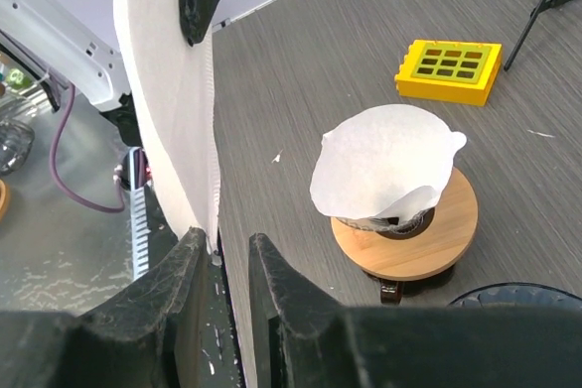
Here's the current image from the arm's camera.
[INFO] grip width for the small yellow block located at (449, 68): 7cm
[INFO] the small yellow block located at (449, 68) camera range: 49cm
